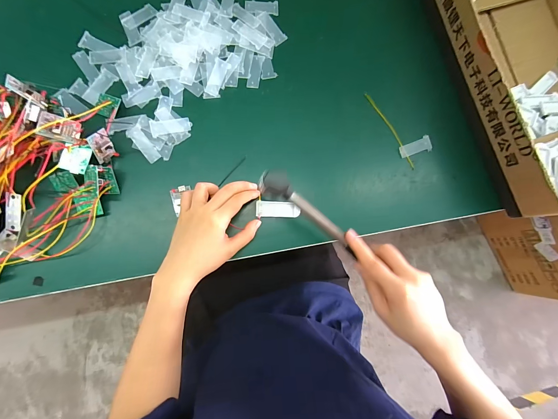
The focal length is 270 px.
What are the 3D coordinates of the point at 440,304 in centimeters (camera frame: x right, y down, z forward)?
(18.0, 10.6, 29.6)

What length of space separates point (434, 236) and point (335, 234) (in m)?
1.07

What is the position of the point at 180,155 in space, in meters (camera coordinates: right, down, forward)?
(-0.129, -0.070, 0.346)

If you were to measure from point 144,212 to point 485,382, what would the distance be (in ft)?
1.47

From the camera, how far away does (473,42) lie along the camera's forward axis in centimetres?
34.9

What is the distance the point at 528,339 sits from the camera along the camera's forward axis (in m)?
1.17

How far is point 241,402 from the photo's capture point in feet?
0.91

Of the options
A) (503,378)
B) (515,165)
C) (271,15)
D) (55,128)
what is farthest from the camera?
(503,378)

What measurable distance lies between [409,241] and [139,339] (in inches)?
43.84

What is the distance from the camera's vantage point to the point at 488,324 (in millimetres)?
1151

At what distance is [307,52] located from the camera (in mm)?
380

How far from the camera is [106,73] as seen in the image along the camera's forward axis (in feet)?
1.12

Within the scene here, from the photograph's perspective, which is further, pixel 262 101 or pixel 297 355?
pixel 262 101

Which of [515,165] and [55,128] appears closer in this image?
[55,128]

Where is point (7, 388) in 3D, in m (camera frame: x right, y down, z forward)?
(-0.961, 0.632, 0.938)

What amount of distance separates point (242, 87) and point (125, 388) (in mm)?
395

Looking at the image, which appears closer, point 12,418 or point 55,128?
point 55,128

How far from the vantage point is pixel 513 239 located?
3.503ft

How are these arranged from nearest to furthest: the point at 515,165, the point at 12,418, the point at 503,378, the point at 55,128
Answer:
the point at 55,128, the point at 515,165, the point at 12,418, the point at 503,378

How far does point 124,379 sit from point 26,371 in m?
1.02

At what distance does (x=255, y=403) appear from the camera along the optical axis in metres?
0.27

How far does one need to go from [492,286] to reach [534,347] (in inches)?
12.50

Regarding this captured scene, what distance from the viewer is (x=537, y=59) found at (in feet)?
1.38
